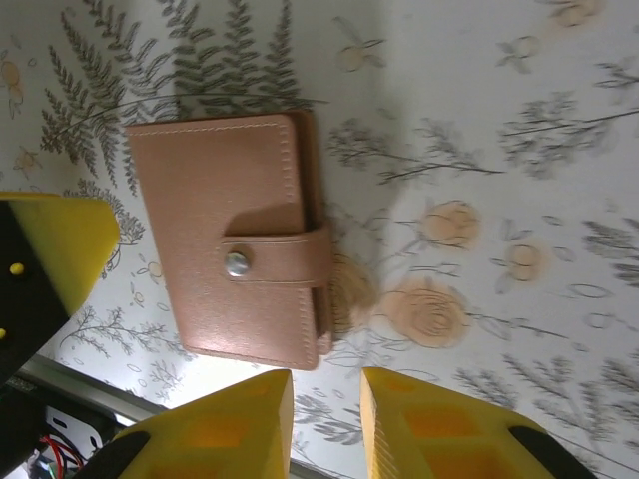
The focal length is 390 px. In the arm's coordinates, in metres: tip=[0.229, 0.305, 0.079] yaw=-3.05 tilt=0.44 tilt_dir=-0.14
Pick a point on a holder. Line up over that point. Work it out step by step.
Holder: at (226, 200)
Going straight down, the gripper lands at: (397, 277)
Error right in the picture: about -0.060 m
Error up in the picture: about 0.031 m
Picture right, in the arm's axes = (cos(yaw), sin(yaw)) = (cos(-3.05), sin(-3.05)) = (-0.996, -0.091)
Picture up, in the arm's axes = (-sin(yaw), cos(yaw)) = (0.091, -0.996)
Move = error right * picture right + error up * picture up = -0.060 * (-0.996, -0.091) + 0.031 * (0.091, -0.996) = (0.063, -0.025) m
New position = tip + move = (0.229, 0.305) + (0.063, -0.025) = (0.292, 0.280) m
Length of the move = sqrt(0.063^2 + (-0.025)^2) = 0.068 m
Already lined up (within 0.02 m)? 0.068 >= 0.02, so no
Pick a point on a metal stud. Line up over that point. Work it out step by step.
Metal stud: at (237, 262)
Going straight down, the gripper lands at: (397, 277)
Error right in the picture: about -0.057 m
Error up in the picture: about 0.006 m
Picture right, in the arm's axes = (cos(yaw), sin(yaw)) = (cos(-3.05), sin(-3.05)) = (-0.996, -0.091)
Picture up, in the arm's axes = (-sin(yaw), cos(yaw)) = (0.091, -0.996)
Move = error right * picture right + error up * picture up = -0.057 * (-0.996, -0.091) + 0.006 * (0.091, -0.996) = (0.057, -0.001) m
New position = tip + move = (0.229, 0.305) + (0.057, -0.001) = (0.286, 0.304) m
Length of the move = sqrt(0.057^2 + (-0.001)^2) = 0.057 m
Already lined up (within 0.02 m)? 0.057 >= 0.02, so no
